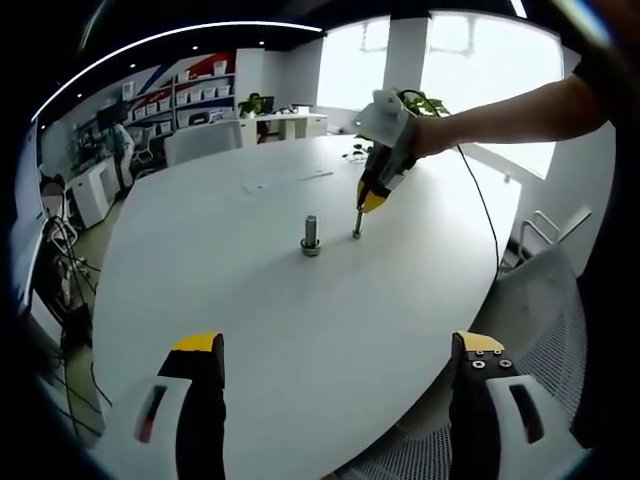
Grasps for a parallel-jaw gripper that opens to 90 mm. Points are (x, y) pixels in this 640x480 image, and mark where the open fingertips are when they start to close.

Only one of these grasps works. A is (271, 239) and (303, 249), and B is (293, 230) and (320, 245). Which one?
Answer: B

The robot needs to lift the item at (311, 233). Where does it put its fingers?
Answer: [[295, 231], [328, 238]]

